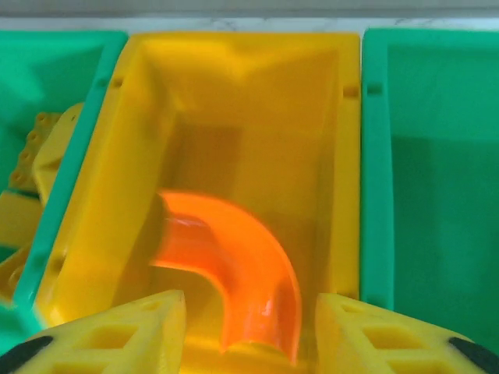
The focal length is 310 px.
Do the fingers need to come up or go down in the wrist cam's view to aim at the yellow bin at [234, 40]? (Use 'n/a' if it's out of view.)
Up.

